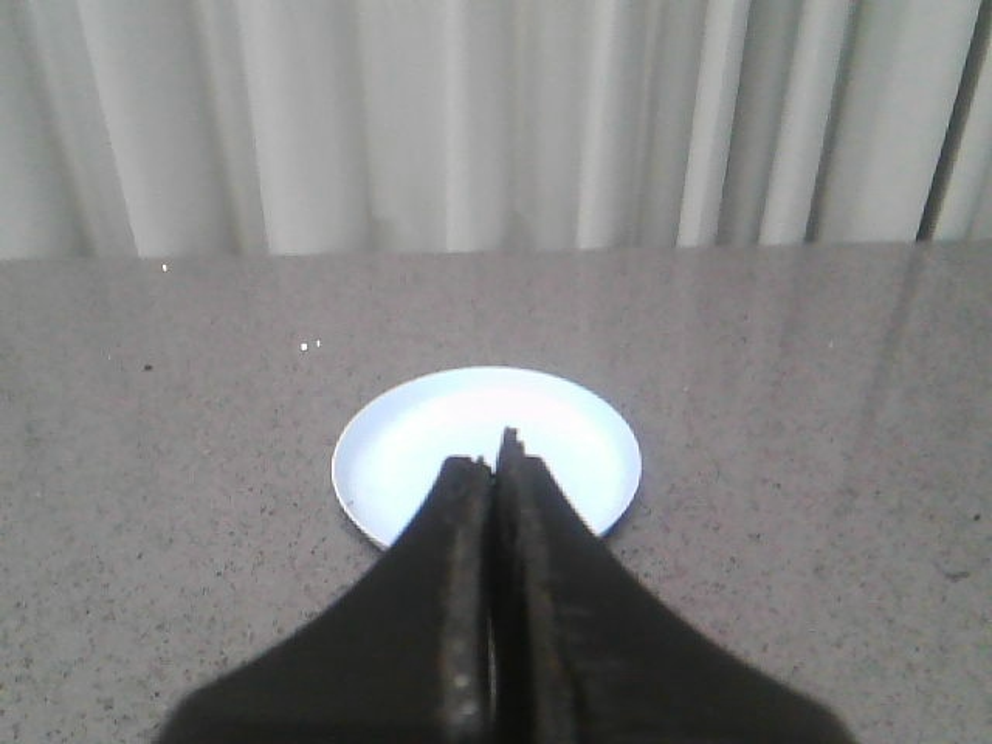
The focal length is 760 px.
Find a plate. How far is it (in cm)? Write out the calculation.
Position in the image: (427, 427)
Edge pixels: (332, 462), (637, 445)
Apparent size = sqrt((637 - 332)^2 + (462 - 445)^2) = 305 px
Actual size ≈ 18.4 cm
Distance from the camera = focal length * actual size / apparent size = 760 * 18.4 / 305 = 45.8 cm
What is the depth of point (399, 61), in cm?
68.7
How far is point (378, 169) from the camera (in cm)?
74.4
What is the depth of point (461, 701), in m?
0.060
